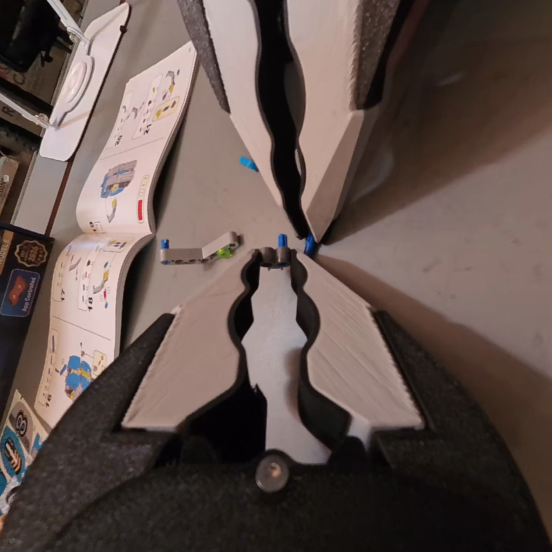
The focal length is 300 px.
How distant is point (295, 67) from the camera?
5.07 inches

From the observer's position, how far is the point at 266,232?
0.175 meters

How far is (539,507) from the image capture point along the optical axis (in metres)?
0.087

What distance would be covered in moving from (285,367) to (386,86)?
0.458ft

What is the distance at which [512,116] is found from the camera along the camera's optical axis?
115mm

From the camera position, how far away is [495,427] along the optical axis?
0.094 m

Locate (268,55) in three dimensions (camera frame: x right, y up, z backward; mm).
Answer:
(-3, 80, -109)

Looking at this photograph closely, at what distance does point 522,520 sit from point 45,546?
0.077m

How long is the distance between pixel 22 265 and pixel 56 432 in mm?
376

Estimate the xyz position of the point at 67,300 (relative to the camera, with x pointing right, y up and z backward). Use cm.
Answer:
(-19.0, -2.3, -27.0)

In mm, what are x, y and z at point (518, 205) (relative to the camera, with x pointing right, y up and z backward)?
(88, 25, -108)

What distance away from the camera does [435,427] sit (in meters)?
0.062

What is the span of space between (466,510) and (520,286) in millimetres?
84

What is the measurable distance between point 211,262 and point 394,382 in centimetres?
14.7

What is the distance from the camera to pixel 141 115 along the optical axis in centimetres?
29.9

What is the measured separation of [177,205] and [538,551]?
24.2 cm

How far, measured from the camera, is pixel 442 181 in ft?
0.409

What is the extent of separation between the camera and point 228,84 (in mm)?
121
